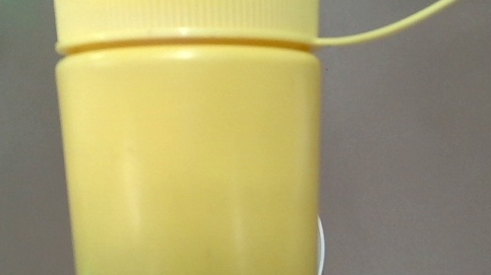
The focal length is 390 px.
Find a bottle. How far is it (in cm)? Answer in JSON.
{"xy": [189, 79], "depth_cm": 6.5}
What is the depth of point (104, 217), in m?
0.072
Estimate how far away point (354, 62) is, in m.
0.480
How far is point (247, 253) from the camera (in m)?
0.072
